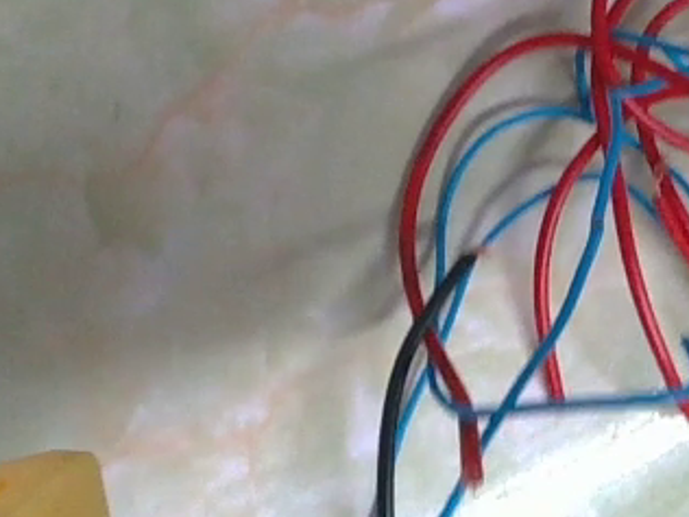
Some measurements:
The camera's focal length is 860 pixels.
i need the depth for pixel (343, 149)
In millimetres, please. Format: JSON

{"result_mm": 179}

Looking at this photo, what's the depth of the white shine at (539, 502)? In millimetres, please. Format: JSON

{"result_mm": 190}

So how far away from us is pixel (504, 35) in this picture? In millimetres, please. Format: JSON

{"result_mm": 186}

